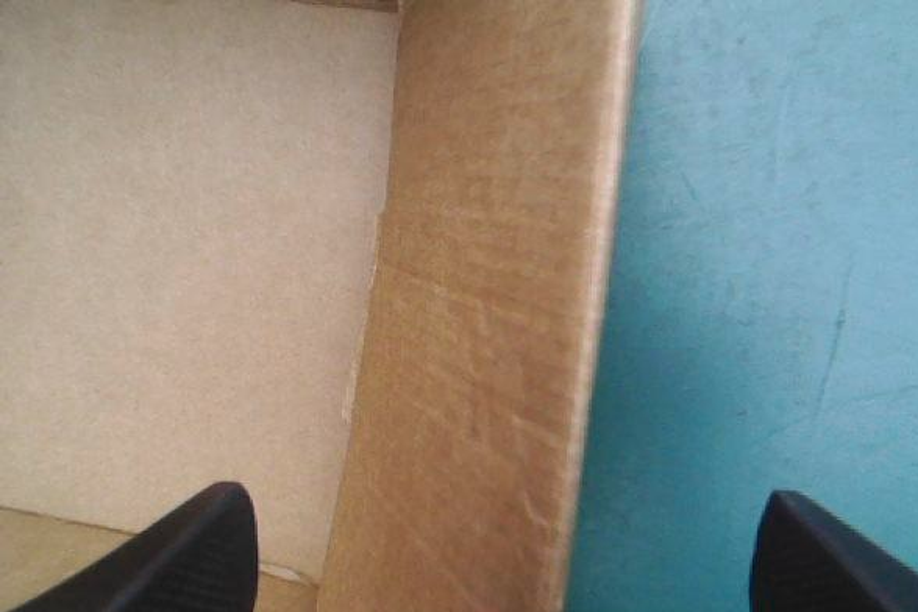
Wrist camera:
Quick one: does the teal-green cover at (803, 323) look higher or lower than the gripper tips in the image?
higher
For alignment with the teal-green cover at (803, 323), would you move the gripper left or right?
right
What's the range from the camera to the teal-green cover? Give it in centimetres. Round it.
about 21 centimetres
